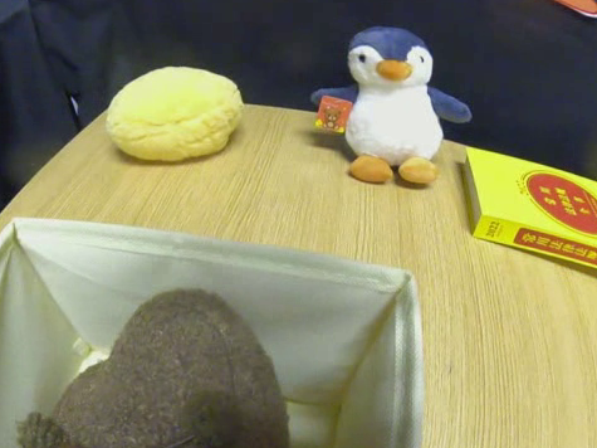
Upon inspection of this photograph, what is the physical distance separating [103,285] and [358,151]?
1.245 ft

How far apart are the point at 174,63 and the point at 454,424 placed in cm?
81.8

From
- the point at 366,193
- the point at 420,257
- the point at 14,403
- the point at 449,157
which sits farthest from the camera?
the point at 449,157

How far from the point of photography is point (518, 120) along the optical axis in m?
0.637

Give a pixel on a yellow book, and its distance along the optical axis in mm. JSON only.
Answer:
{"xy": [553, 214], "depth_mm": 441}

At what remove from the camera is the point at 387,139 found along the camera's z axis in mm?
482

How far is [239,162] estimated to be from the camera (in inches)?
20.21

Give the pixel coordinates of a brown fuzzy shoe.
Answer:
[164, 415]

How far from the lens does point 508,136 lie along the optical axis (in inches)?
26.07

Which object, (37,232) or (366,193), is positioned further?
(366,193)

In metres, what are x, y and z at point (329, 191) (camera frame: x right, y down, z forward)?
(0.037, -0.044, 0.482)

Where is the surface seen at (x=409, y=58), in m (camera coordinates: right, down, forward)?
(0.128, -0.225, 0.428)

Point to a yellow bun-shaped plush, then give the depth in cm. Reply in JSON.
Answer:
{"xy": [175, 113], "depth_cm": 43.9}

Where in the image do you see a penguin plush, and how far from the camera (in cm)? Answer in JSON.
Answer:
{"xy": [390, 107], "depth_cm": 47.4}

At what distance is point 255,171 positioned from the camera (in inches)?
19.71

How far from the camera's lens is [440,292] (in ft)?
1.247

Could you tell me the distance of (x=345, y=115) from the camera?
0.502 metres

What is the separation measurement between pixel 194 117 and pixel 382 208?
0.240 m

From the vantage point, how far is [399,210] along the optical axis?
1.541 ft

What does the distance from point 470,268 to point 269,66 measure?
21.08 inches

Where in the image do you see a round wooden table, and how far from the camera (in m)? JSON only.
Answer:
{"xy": [559, 415], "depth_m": 0.284}

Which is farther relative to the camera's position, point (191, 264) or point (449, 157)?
point (449, 157)
